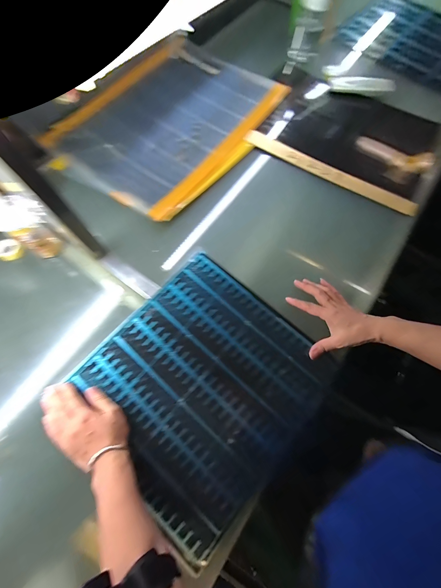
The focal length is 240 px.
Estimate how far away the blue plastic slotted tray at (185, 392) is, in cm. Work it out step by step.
Opposite edges: (332, 356), (178, 550)
Actual size ≈ 43.7 cm
Size in pixels = √((332 − 178)² + (550 − 356)²) = 248 px
Distance from the camera = focal length × actual size / size in pixels = 240 × 43.7 / 248 = 42.3 cm
